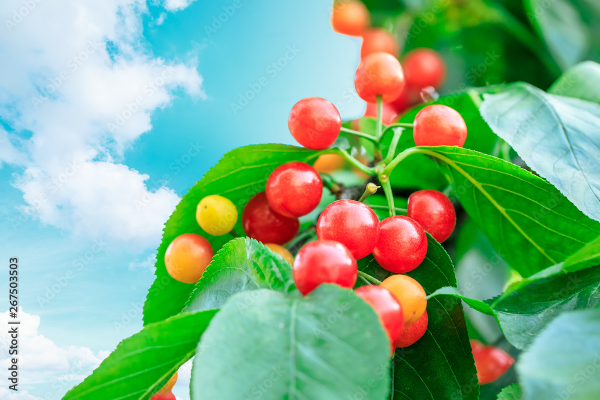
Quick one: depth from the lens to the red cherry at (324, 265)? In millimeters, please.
122
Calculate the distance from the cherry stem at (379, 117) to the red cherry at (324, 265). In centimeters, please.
7.4
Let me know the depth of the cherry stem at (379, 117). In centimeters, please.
18.4
